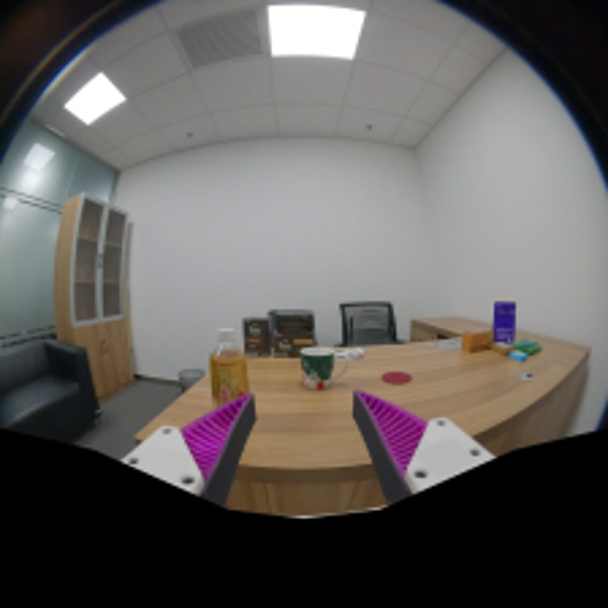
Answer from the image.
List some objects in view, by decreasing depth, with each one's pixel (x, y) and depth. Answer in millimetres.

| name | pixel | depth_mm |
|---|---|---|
| trash can | [188, 378] | 1767 |
| black office chair | [373, 321] | 1633 |
| black box | [256, 329] | 875 |
| black box | [291, 329] | 862 |
| orange box | [470, 340] | 749 |
| red round coaster | [394, 378] | 600 |
| green mug | [316, 362] | 562 |
| plastic drink bottle | [226, 362] | 375 |

